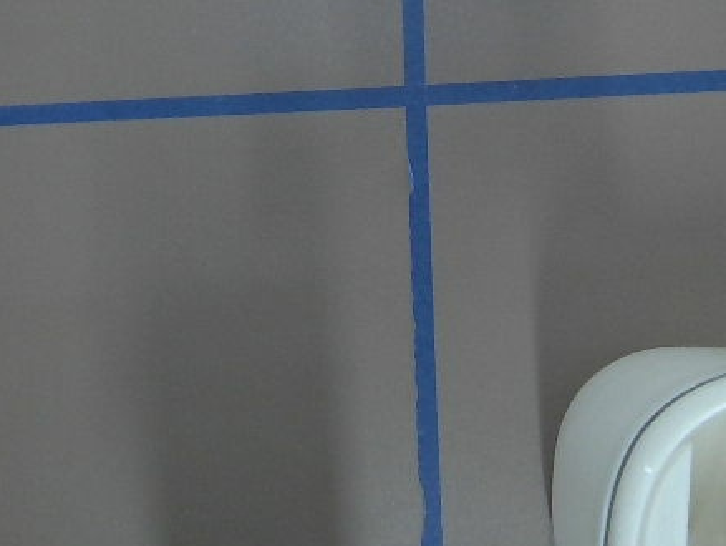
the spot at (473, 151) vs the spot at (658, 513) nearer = spot at (658, 513)
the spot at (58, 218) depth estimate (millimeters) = 377
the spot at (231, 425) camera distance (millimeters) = 371
